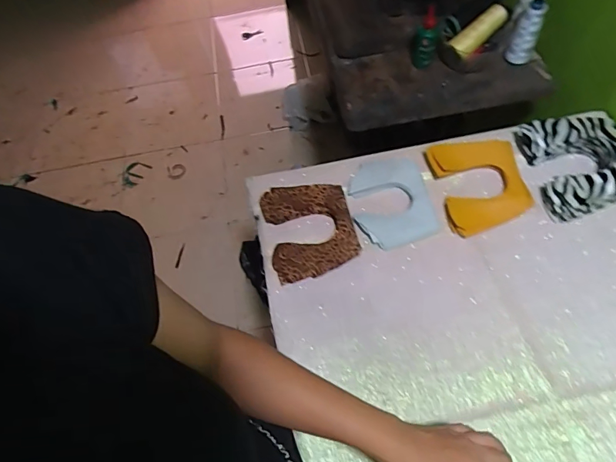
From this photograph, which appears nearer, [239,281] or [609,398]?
[609,398]

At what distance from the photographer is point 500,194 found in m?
0.673

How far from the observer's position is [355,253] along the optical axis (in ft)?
2.146

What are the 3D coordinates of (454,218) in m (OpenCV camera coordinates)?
(0.225, -0.019, 0.673)

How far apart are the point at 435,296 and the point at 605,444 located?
0.256 meters

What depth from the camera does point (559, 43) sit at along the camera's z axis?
2.656 ft

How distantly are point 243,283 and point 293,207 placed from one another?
82.7 cm

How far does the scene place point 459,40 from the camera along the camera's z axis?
0.798 meters

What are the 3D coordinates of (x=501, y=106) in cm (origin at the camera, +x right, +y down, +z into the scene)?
(36.6, -23.5, 82.7)

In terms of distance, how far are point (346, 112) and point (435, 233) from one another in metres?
0.287

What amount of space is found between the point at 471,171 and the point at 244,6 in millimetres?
2121

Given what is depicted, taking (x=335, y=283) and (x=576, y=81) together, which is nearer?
(x=335, y=283)

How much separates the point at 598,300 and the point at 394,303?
10.85 inches

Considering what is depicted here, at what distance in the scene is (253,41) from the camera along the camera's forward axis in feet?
7.105

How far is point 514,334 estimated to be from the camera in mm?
592

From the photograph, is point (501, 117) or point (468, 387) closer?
point (468, 387)

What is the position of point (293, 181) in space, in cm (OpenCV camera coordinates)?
(-2.4, -8.2, 72.7)

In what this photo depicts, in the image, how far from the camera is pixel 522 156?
2.313 feet

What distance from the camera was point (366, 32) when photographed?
3.045ft

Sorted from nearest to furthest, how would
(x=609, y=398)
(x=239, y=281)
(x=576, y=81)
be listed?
(x=609, y=398)
(x=576, y=81)
(x=239, y=281)

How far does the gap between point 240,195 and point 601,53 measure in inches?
45.81

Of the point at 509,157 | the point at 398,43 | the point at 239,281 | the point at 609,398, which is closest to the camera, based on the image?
the point at 609,398

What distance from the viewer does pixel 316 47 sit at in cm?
202.2
